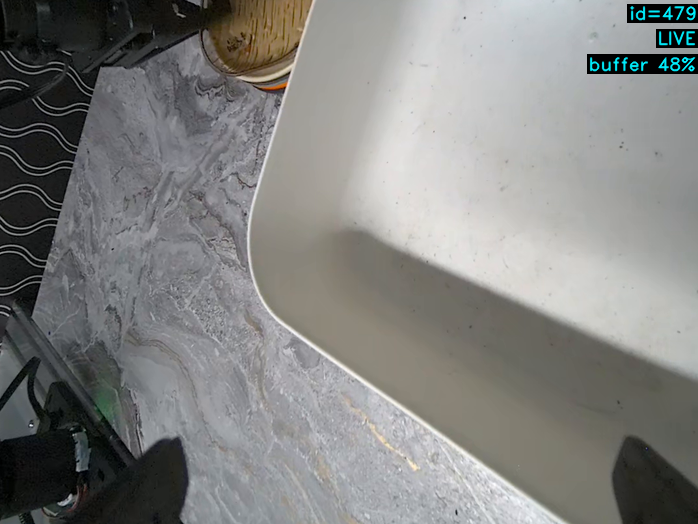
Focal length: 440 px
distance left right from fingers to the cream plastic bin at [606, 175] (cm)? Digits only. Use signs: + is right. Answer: 10.5
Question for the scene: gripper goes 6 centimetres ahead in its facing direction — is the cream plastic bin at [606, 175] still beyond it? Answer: yes
